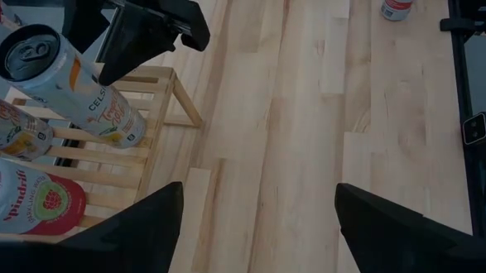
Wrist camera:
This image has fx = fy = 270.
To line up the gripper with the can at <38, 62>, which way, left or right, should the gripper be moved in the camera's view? left
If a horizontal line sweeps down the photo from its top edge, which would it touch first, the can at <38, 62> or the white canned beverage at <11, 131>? the can
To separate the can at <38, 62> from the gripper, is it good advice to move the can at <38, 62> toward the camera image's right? no
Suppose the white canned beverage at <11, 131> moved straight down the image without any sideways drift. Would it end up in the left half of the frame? yes
